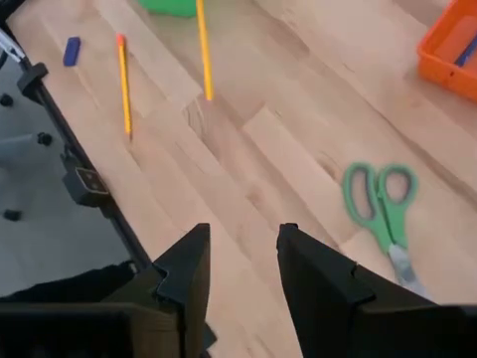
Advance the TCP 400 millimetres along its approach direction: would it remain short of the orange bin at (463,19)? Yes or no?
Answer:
no
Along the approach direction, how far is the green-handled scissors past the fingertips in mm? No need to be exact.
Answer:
212 millimetres
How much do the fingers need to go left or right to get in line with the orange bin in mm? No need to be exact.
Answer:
273 millimetres right
